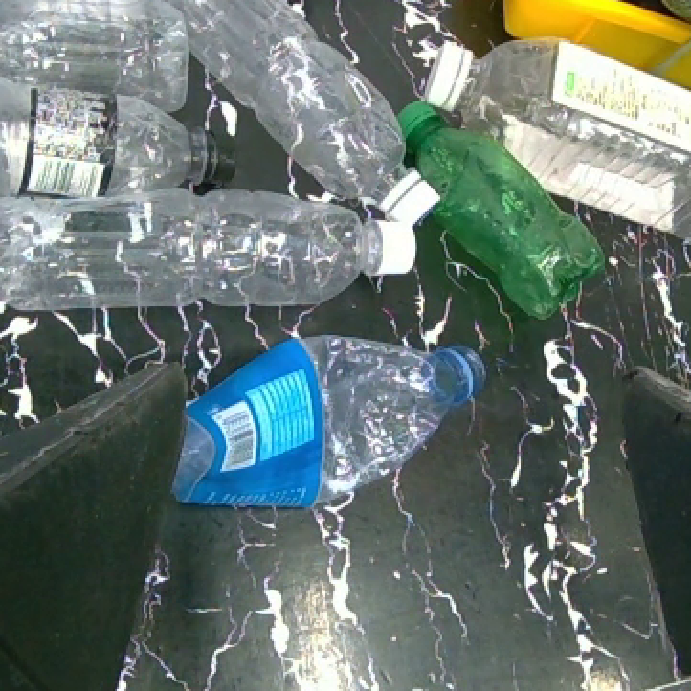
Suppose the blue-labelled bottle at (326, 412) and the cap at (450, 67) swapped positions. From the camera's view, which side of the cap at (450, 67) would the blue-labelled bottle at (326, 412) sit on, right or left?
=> Right.
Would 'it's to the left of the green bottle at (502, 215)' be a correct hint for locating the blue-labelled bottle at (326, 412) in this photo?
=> Yes.
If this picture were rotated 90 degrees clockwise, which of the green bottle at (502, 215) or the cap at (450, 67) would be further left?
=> The green bottle.
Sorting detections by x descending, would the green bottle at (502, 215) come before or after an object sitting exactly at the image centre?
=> Before.
